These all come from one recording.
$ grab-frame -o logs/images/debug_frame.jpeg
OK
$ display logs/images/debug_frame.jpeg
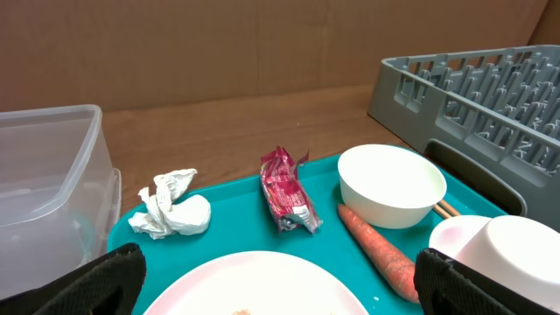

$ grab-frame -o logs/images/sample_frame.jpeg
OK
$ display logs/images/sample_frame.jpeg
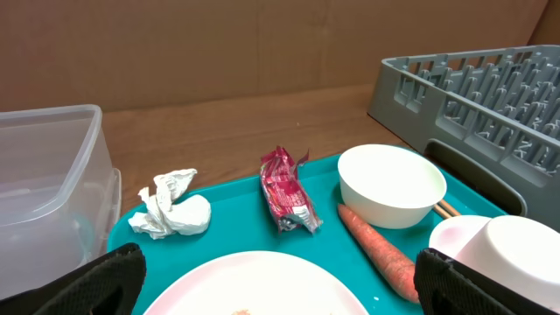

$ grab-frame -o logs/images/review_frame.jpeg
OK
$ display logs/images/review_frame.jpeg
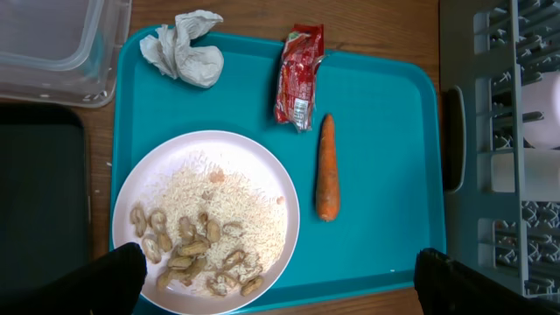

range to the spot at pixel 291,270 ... 333mm
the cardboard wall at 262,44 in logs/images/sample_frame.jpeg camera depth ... 579mm
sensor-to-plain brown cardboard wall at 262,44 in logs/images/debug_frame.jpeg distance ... 579mm
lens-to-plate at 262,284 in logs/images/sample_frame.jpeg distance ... 249mm
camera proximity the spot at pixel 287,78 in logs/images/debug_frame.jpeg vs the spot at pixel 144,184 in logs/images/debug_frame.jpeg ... the spot at pixel 144,184 in logs/images/debug_frame.jpeg
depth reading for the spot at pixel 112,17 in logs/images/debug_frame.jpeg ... 478mm
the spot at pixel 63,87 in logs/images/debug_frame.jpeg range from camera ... 509mm
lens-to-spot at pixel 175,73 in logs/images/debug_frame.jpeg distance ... 556mm
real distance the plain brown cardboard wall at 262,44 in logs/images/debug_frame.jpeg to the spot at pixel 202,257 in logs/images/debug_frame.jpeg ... 448mm
